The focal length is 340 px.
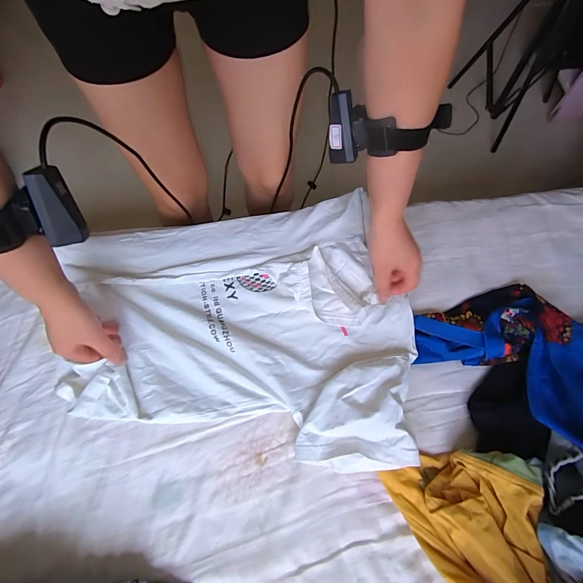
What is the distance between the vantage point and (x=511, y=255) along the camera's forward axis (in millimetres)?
499

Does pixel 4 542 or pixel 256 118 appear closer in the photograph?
pixel 4 542

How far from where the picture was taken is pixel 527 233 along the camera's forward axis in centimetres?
52.0

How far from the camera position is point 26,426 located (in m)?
0.449

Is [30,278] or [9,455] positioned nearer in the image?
[30,278]

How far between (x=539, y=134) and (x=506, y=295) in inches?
42.22

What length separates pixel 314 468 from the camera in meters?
0.420

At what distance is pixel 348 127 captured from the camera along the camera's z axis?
35.1 centimetres

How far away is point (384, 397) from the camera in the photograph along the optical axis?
39.9cm

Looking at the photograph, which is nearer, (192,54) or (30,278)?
(30,278)

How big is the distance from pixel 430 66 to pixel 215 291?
1.214ft

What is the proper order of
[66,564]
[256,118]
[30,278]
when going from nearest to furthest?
[30,278] < [66,564] < [256,118]

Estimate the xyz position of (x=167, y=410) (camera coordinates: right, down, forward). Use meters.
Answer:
(-0.158, 0.151, 0.436)

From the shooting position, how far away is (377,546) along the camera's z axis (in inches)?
15.41

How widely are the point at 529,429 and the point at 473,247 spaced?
0.826 feet

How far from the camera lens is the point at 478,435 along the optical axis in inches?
16.49

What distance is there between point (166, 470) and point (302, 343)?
233mm

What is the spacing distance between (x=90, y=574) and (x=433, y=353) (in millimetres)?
485

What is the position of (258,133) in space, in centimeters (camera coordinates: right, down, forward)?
(-5.4, -25.9, 55.6)

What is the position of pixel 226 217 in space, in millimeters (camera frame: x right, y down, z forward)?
(-173, -197, 903)

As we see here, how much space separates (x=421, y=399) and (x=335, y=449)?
132 mm

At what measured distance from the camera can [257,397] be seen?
44.3 centimetres

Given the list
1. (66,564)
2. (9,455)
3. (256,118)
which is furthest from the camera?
(256,118)
